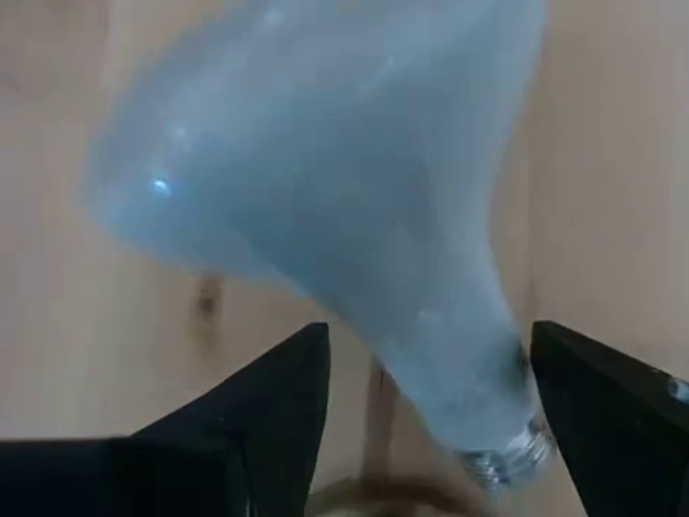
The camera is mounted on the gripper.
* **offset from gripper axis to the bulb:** Left: 0.038 m and up: 0.036 m
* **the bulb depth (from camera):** 0.138 m
